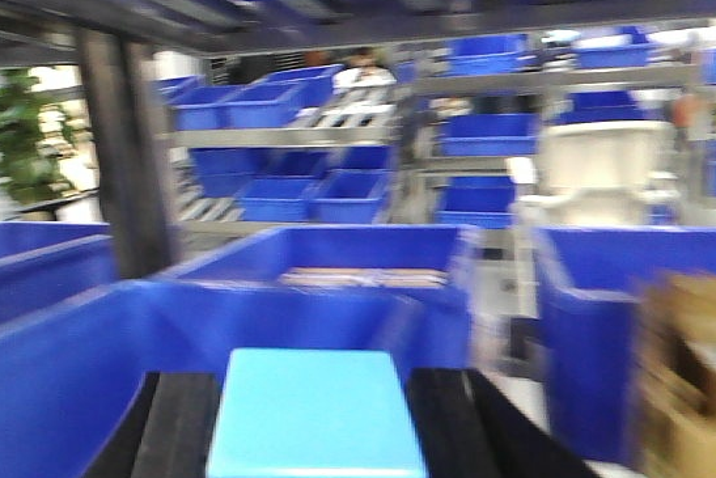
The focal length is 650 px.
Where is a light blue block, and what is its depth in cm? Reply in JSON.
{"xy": [316, 434], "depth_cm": 9.3}
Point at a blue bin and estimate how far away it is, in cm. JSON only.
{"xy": [21, 394], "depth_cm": 53.6}
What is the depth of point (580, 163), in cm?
228.4
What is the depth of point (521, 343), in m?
1.049
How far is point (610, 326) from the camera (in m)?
0.593
